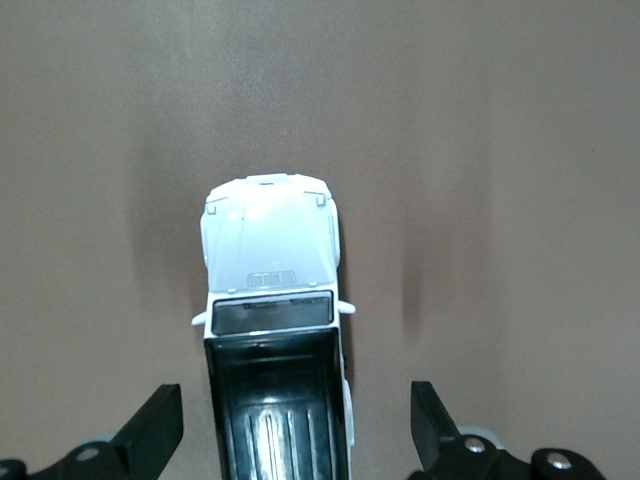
[INFO] depth reading for pixel <220, 266> (centimetres): 14.0
[INFO] far object the white jeep toy located at <267, 261> vs pixel <469, 271>: pixel <469, 271>
[INFO] pixel <28, 389> distance from lens (centimetres): 17.1
[INFO] Euclidean pixel <28, 389>–the white jeep toy located at <267, 261> (centimetres): 12.9
[INFO] line length pixel <537, 263> to pixel <539, 303> (centimetres): 1.9
[INFO] pixel <537, 263> depth (centimetres): 17.5
